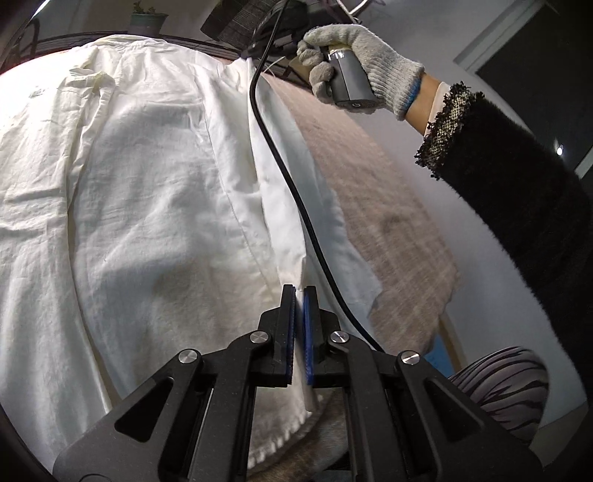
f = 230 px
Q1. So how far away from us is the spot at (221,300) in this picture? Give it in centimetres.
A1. 11.3 centimetres

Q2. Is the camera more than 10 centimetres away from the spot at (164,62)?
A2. Yes

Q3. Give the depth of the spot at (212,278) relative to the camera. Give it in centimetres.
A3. 11.7 centimetres

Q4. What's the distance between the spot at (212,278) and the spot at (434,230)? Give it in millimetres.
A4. 481 millimetres

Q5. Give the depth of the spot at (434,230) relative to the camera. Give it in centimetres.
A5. 44.3 centimetres

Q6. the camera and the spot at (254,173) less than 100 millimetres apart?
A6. No

